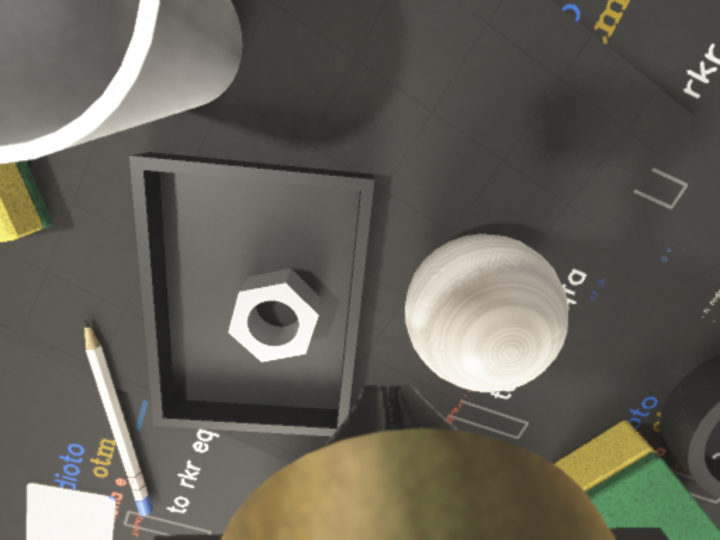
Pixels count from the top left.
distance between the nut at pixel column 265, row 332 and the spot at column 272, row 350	0.013 m
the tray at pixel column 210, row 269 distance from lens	0.211 m
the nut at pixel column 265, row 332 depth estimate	0.213 m
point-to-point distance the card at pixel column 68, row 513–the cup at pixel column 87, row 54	0.280 m
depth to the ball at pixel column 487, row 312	0.154 m
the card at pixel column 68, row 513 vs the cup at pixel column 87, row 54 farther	the card
